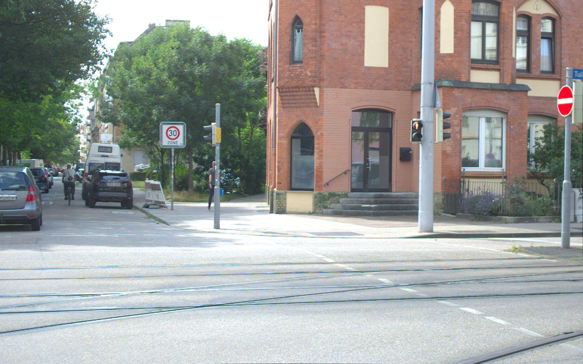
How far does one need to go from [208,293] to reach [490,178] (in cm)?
2326

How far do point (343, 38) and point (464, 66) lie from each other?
4.10m

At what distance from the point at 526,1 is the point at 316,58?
7.52 metres

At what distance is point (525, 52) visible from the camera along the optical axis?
35525 mm

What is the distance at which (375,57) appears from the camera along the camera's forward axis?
115ft

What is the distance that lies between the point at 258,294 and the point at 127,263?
4.15 meters

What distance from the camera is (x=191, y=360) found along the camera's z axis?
8.13 metres

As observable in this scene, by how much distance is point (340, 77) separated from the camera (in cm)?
3458

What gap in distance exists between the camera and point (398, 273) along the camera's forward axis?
1569 cm

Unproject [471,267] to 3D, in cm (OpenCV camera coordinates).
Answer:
(293, 143, 1680)

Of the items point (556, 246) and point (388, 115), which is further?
point (388, 115)

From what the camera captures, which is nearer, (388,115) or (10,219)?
(10,219)

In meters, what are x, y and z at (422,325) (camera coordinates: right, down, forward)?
(1.30, 1.43, 10.15)

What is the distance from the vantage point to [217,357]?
27.2 ft

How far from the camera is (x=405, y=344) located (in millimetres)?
9001

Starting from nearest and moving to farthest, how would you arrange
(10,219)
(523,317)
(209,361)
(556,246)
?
1. (209,361)
2. (523,317)
3. (556,246)
4. (10,219)

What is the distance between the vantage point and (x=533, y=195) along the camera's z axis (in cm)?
3344

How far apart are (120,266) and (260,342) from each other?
721 cm

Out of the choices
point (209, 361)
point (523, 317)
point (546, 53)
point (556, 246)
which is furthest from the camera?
point (546, 53)

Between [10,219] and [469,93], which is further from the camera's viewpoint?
[469,93]

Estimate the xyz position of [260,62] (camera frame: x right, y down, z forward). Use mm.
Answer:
(-1840, -7189, 64954)

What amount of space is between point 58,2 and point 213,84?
21.3 m

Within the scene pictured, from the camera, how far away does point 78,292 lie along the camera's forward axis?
12604 millimetres
